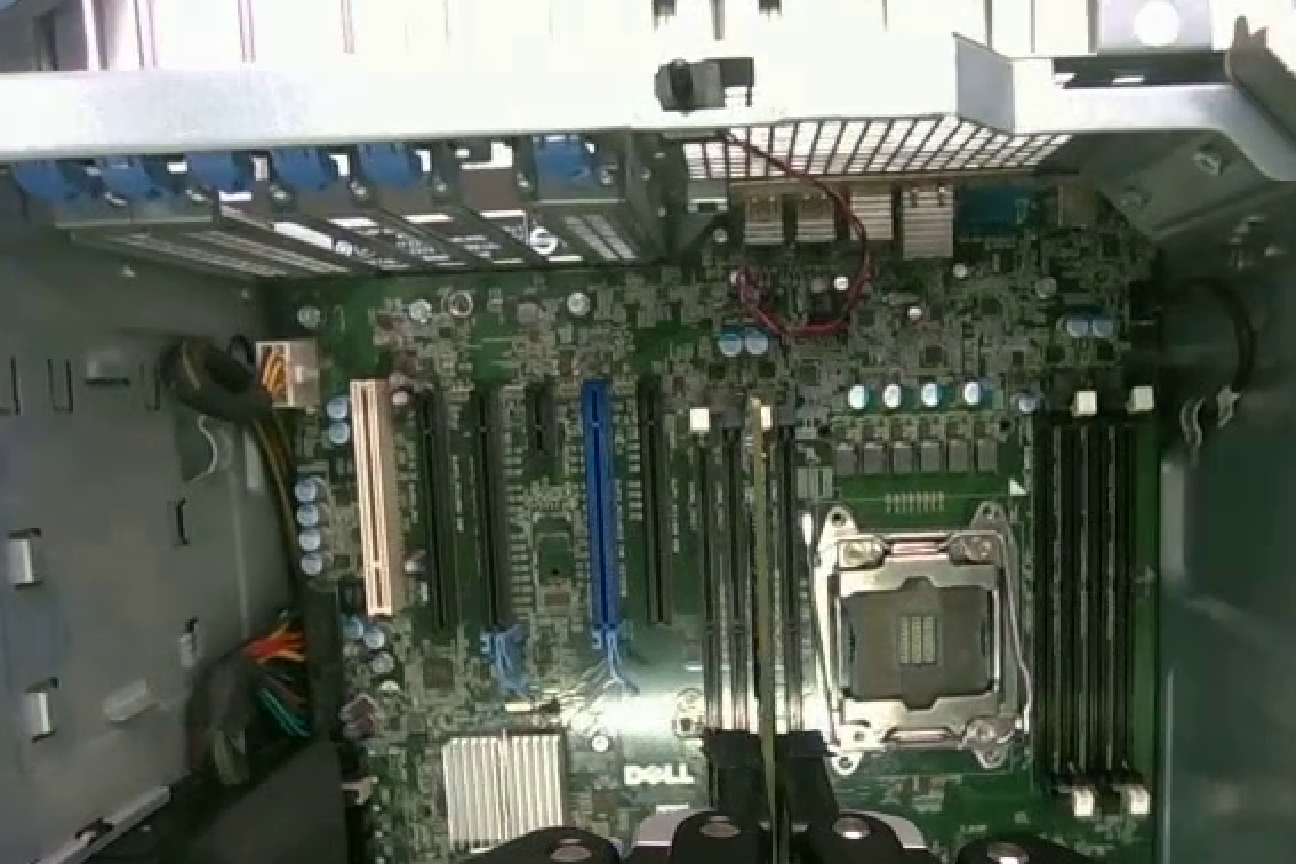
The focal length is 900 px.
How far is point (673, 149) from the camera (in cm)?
25.1
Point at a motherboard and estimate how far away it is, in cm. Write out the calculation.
Position in the image: (618, 520)
Endpoints: (303, 547), (1155, 529)
Span in pixels = sqrt((1155 - 303)**2 + (547 - 529)**2) = 852 px
Real span ~ 31.8 cm
Depth = focal length * real span / span in pixels = 900 * 31.8 / 852 = 33.6 cm
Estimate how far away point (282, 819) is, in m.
0.287
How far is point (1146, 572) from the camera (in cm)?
33.7
